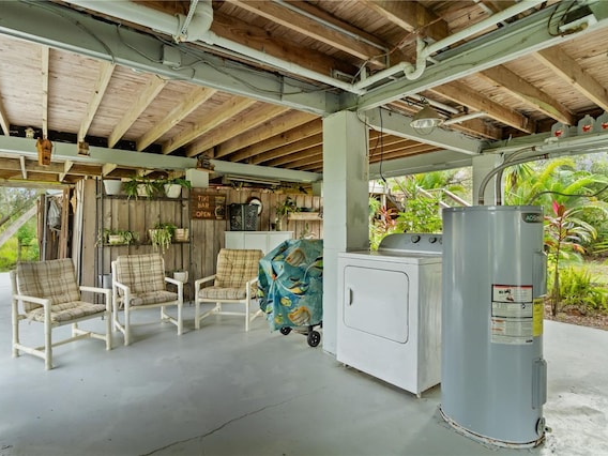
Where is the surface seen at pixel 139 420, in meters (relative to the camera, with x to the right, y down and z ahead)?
(-1.13, 1.32, 2.33)

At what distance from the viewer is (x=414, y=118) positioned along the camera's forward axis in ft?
10.8

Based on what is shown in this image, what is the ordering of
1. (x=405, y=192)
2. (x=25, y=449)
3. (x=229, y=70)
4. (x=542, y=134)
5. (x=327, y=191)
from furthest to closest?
(x=405, y=192) → (x=542, y=134) → (x=327, y=191) → (x=229, y=70) → (x=25, y=449)

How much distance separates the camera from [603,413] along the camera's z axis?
8.26 feet

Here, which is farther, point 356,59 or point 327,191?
point 327,191

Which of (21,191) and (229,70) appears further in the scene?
(21,191)

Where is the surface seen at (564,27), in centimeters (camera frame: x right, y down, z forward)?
(159, -122, 210)

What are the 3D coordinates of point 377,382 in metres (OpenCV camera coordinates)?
(0.64, 1.34, 2.97)

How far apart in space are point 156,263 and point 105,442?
8.98 feet

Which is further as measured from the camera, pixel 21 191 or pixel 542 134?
pixel 21 191

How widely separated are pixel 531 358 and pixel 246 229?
5145 millimetres

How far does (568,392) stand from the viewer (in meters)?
2.85

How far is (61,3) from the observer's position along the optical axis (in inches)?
87.7

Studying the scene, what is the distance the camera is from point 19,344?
11.5 feet

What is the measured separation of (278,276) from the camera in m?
3.74

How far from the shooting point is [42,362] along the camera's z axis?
328 centimetres

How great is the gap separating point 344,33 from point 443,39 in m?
0.70

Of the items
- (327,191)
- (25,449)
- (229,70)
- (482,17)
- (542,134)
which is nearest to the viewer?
(25,449)

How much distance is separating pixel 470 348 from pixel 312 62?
2.46 metres

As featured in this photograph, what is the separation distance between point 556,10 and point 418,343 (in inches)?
94.1

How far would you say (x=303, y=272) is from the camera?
3.79 m

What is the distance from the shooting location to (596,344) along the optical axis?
4.04 m

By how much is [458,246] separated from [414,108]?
2.28 meters
